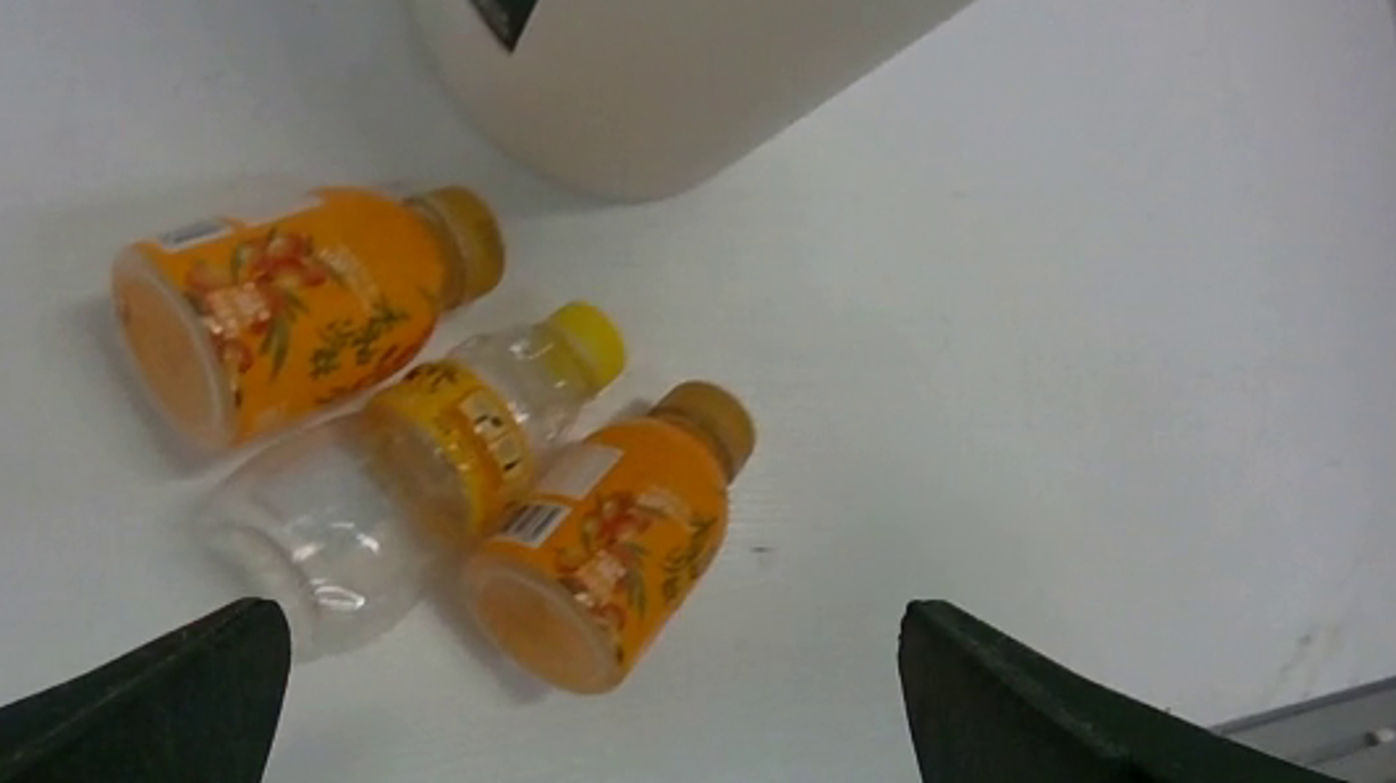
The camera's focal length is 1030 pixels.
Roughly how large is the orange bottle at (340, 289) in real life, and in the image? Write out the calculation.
Physical span ~ 12.2 cm
Edge pixels: (135, 361), (499, 234)
Span in the image = sqrt((499 - 135)**2 + (361 - 234)**2) = 386 px
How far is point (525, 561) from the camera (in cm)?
30.5
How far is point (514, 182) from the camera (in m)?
0.389
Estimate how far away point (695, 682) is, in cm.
39.4
